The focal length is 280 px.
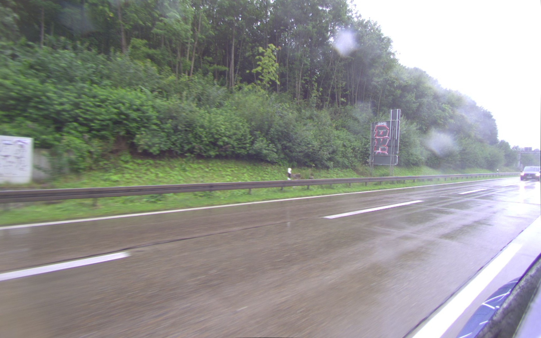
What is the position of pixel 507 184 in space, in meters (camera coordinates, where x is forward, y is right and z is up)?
(25.16, 21.68, -1.59)

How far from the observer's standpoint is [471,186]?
21.0 m

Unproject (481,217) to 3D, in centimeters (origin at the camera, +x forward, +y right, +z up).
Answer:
(822, 631, -146)

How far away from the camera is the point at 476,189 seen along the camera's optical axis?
60.0 ft

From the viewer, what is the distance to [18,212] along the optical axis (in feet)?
24.5

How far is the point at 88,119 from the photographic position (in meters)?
12.6

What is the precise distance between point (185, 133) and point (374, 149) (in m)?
17.1

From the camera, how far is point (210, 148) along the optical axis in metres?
16.4

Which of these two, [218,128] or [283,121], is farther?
[283,121]

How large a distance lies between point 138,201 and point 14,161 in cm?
482

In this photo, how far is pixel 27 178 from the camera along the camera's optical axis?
33.5ft

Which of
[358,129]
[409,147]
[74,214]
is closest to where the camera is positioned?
[74,214]

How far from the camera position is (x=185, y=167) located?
48.0 feet

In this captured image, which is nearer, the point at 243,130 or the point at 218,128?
the point at 218,128

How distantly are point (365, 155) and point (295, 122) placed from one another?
827 centimetres

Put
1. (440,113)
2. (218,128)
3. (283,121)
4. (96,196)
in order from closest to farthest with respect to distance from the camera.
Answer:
1. (96,196)
2. (218,128)
3. (283,121)
4. (440,113)

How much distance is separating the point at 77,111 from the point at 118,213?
21.4 ft

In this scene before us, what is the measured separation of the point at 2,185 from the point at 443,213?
14933mm

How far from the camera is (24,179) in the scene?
33.3ft

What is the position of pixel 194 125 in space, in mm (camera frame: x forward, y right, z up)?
(15556, -4019, 2158)

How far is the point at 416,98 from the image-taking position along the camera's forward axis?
4595cm

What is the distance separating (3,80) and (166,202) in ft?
29.6

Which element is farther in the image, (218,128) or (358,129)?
(358,129)
